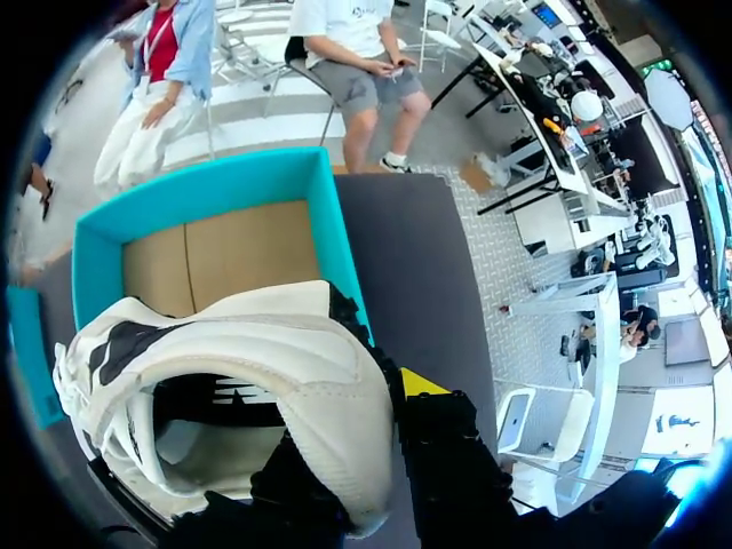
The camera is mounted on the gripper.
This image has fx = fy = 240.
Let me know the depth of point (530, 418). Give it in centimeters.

The camera sees point (530, 418) at a depth of 170.6 cm.

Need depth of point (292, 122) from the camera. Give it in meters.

The depth of point (292, 122) is 1.156 m.

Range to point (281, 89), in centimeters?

The range from the camera to point (281, 89) is 113.2 cm.

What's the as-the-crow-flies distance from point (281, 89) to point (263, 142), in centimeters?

Between point (281, 89) and point (263, 142), the distance is 50.5 cm.

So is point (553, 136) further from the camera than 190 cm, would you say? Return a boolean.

False

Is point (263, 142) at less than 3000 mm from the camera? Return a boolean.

True

